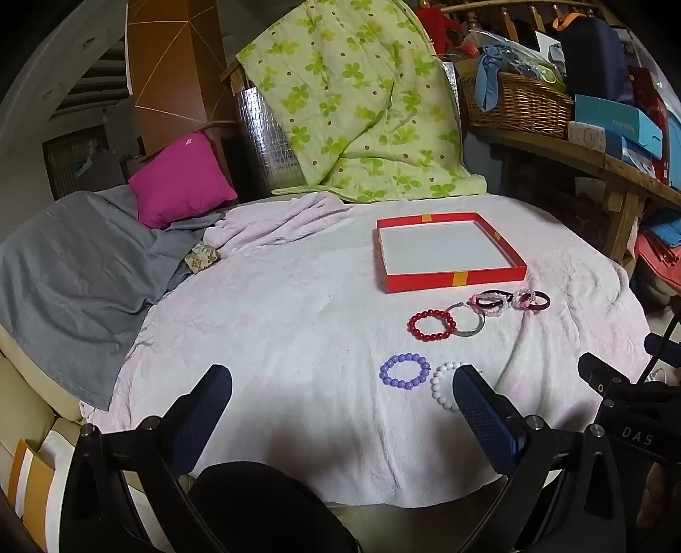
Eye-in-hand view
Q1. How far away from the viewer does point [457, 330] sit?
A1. 336 mm

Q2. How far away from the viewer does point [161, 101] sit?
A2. 713 mm

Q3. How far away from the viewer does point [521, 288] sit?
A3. 380 mm

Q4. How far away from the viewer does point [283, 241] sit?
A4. 757 mm

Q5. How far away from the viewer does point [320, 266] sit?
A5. 549 mm

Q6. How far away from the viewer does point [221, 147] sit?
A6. 902 mm

